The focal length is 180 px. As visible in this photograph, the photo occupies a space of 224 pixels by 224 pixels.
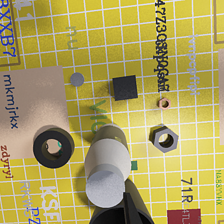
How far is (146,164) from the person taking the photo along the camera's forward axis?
11.26 inches

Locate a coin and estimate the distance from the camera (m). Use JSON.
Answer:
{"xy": [77, 79], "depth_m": 0.269}

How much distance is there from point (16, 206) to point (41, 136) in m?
0.138

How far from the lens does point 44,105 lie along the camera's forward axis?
27.7cm

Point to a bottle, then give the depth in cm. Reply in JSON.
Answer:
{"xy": [107, 164], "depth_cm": 14.9}

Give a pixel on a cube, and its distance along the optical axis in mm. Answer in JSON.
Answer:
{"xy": [125, 87], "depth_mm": 242}

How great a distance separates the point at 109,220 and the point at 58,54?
25.3cm

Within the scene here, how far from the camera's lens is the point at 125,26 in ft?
0.856

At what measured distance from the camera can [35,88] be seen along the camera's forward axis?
27.4 cm

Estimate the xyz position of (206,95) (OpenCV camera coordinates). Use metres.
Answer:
(0.136, -0.024, 0.271)

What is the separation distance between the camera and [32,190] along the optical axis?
29.5 centimetres

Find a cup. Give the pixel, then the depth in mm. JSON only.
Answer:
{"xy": [118, 213], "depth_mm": 286}

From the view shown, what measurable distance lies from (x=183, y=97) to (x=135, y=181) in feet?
0.484

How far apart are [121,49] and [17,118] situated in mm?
189

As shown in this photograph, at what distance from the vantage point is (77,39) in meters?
0.264

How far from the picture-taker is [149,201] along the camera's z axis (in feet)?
0.963

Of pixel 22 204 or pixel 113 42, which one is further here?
pixel 22 204

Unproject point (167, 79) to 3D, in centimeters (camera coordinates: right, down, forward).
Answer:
(8.0, -4.8, 26.9)

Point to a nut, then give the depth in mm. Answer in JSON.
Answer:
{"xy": [169, 144], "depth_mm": 272}

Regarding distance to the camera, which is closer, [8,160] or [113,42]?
[113,42]

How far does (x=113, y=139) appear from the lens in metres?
0.192
